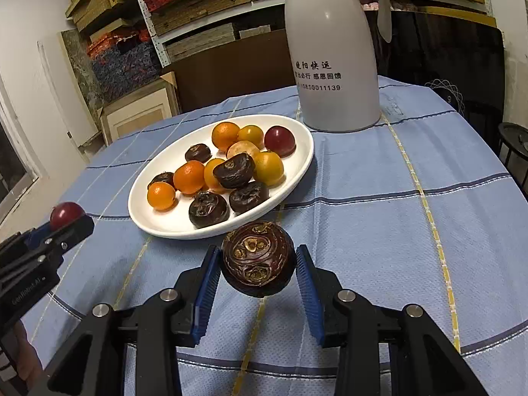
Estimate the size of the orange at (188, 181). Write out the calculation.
Real size ≈ 4.1 cm
Edge pixels: (188, 194), (189, 161)
Size in the image = √((189 − 188)² + (194 − 161)²) = 33 px
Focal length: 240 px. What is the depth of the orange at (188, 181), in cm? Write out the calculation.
Distance = focal length × real size / size in the image = 240 × 4.1 / 33 = 29.8 cm
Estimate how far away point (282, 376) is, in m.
0.12
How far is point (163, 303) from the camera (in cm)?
6.9
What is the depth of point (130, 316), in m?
0.07
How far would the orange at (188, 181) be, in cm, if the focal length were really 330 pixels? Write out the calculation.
Distance = focal length × real size / size in the image = 330 × 4.1 / 33 = 41.0 cm
